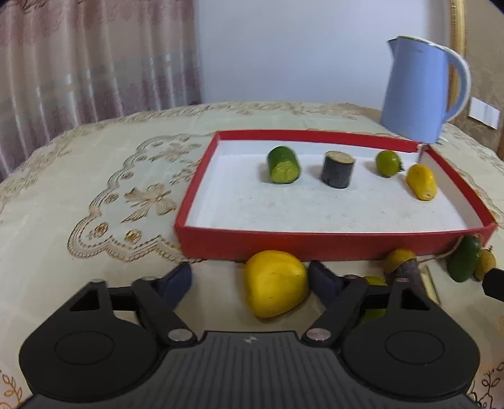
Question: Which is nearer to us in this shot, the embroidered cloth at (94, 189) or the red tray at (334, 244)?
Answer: red tray

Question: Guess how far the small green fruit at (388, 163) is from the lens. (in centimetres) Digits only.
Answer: 25

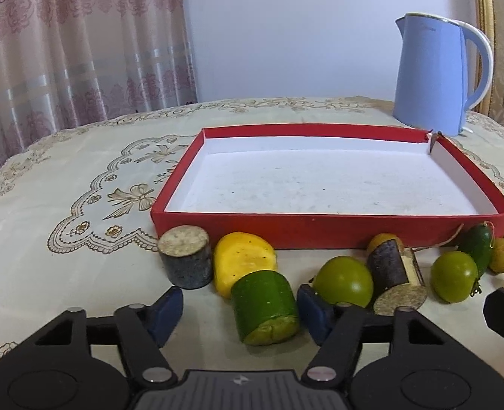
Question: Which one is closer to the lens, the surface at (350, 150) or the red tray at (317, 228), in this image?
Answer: red tray at (317, 228)

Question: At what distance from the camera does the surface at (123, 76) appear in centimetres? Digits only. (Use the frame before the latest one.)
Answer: 75

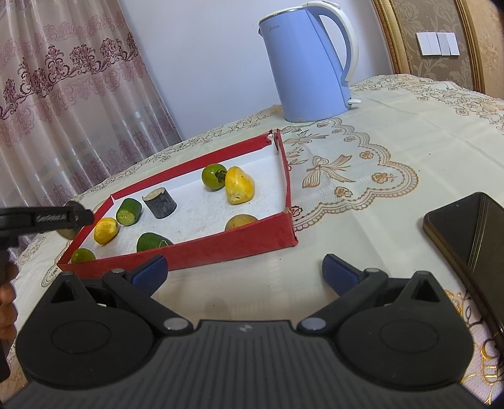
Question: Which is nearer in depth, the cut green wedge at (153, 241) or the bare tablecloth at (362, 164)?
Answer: cut green wedge

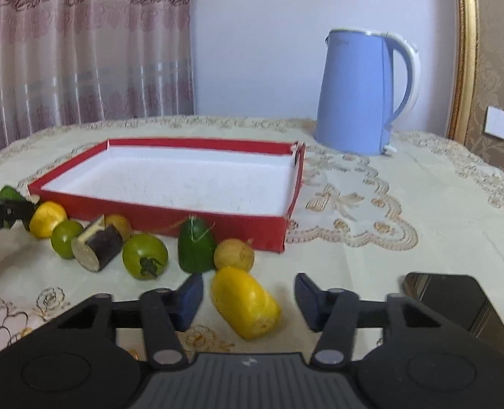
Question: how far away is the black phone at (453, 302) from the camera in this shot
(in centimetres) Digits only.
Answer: 15

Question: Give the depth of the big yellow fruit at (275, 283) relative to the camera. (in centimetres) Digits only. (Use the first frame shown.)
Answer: 13

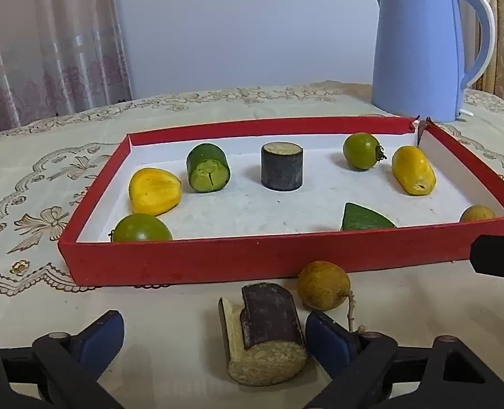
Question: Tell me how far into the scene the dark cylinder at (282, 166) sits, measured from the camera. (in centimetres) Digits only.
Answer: 27

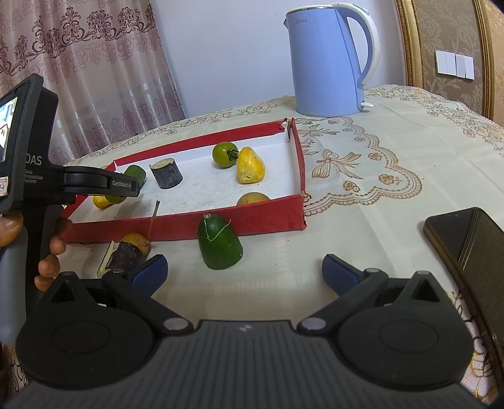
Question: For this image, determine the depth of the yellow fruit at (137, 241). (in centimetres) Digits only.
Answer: 19

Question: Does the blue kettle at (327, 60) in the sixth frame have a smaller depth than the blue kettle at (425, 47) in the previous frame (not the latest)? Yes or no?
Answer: yes

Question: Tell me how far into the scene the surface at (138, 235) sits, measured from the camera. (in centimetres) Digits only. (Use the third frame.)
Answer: 28

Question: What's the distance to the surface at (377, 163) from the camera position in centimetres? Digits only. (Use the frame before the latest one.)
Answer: 32

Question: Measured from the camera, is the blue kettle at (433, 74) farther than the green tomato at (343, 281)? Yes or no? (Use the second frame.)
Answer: yes

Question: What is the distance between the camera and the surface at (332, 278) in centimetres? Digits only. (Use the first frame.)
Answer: 11

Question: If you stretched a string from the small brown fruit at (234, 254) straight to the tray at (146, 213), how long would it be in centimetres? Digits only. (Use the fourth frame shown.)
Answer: 9

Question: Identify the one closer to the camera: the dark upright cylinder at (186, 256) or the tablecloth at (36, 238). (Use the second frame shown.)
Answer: dark upright cylinder

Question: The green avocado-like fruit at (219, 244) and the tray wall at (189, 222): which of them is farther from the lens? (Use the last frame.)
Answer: tray wall

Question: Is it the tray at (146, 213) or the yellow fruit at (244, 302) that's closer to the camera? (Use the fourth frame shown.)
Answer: yellow fruit

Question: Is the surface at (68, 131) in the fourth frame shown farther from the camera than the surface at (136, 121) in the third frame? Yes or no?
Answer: no

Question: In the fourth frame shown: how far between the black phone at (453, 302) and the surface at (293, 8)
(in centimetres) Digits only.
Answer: 123

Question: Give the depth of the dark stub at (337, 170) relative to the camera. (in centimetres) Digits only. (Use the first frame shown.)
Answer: 23

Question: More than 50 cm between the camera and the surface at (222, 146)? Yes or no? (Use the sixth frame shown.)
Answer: no

